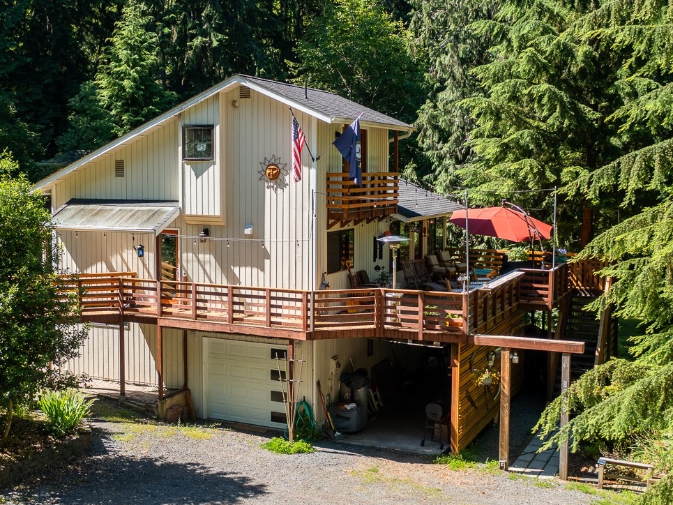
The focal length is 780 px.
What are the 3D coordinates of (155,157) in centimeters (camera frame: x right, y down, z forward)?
(-469, -247, 1998)

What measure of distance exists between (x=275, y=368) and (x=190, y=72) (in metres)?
21.1

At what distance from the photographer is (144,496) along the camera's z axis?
13856mm

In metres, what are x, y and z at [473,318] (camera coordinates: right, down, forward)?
(2.95, 1.43, 17.35)

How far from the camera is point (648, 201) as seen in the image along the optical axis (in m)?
24.5

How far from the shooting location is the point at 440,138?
110 feet

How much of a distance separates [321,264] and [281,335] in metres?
2.24

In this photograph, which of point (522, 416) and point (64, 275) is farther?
point (522, 416)

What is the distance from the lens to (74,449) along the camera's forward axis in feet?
50.2

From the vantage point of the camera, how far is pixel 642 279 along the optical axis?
8750 millimetres

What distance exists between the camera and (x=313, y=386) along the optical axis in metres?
18.5

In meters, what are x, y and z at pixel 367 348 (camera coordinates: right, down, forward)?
(0.84, 2.61, 21.51)

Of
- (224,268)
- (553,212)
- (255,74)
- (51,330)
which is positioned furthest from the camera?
(255,74)

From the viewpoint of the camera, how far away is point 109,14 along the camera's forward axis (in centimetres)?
4128

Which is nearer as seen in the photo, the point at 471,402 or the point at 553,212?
the point at 471,402

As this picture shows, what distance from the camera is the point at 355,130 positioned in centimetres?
1713

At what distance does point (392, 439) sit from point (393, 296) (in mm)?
3451

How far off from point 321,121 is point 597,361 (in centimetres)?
936

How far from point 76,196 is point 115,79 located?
43.6 feet

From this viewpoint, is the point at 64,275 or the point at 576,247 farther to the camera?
the point at 576,247

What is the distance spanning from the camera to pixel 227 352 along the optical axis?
19.4 metres

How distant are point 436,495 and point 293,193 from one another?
7.54 m

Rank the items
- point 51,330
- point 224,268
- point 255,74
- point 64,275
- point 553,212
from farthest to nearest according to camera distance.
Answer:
point 255,74, point 553,212, point 224,268, point 64,275, point 51,330
